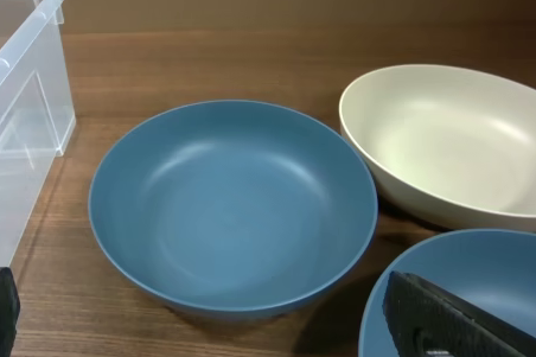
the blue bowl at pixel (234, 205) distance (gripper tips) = 22.0 cm.
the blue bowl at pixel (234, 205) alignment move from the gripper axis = 1.7 cm right, then 10.2 cm down.
